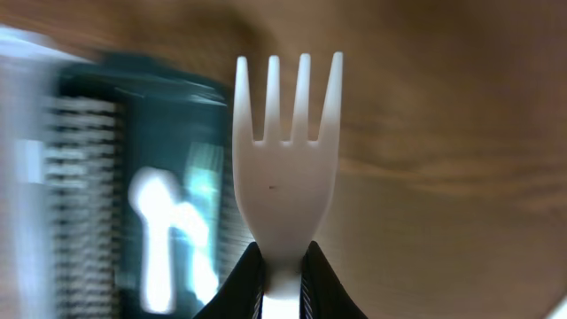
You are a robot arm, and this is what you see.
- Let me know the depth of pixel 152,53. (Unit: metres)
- Depth: 0.269 metres.
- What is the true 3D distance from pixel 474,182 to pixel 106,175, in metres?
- Estimated: 0.364 metres.
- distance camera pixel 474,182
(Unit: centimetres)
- Estimated at 28.1 centimetres.
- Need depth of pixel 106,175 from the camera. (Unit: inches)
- Depth: 11.2 inches.
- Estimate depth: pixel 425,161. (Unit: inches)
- Somewhere near 11.0 inches.
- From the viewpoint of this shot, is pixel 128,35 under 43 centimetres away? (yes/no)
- yes
